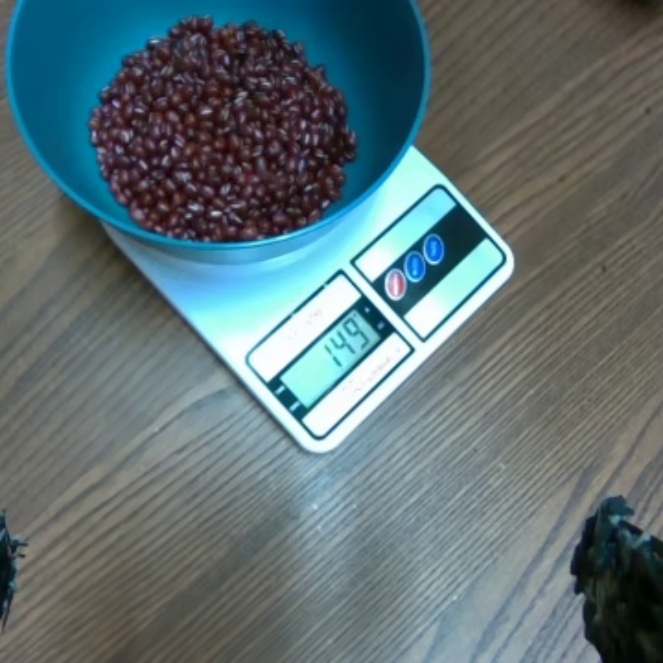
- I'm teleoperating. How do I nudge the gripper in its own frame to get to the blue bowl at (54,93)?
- 4.2 in left / 2.1 in up / 8.0 in forward.
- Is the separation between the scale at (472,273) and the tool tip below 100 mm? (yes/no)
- No.
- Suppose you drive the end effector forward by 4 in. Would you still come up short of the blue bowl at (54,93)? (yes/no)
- Yes.
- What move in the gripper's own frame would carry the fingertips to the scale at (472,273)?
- 3.4 in right / 1.5 in down / 8.8 in forward.
